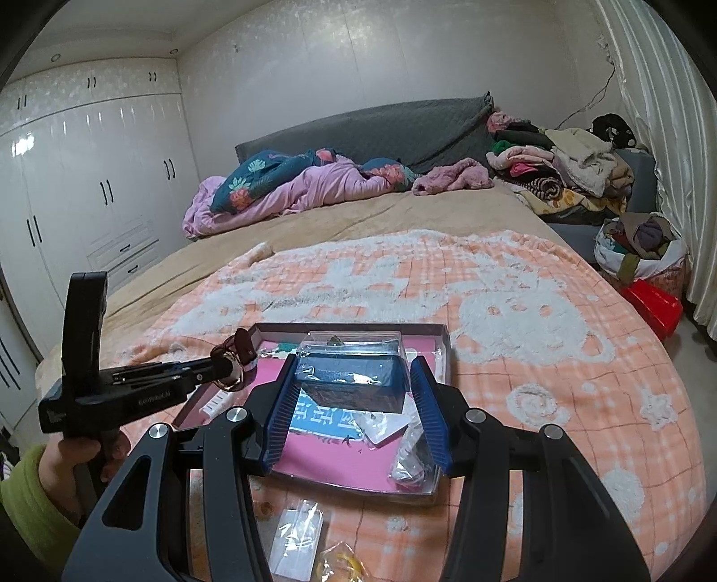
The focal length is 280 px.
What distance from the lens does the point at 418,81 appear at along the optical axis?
1.60 m

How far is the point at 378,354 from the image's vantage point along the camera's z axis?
101mm

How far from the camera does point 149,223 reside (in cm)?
196.0

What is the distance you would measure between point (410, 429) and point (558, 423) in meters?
0.16

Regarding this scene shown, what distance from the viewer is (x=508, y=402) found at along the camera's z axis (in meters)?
0.25

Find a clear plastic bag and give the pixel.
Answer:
(354, 376)

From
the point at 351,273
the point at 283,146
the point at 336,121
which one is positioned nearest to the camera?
the point at 351,273

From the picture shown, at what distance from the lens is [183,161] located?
2.25m

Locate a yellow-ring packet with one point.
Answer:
(343, 560)

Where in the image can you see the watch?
(233, 358)

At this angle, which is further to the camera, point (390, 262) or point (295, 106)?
point (295, 106)

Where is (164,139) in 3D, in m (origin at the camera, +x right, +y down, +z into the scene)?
(-1.948, -1.574, 1.942)

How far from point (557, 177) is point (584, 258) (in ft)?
1.55

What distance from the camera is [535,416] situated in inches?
8.82

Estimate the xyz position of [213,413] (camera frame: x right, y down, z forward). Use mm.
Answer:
(-166, 139, 266)

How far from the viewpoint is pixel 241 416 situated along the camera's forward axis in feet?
0.23

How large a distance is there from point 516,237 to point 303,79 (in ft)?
7.32

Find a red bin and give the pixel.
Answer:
(654, 305)

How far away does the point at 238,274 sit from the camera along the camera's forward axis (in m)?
0.76

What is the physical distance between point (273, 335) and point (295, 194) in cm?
124.5

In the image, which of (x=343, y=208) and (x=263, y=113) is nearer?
(x=343, y=208)
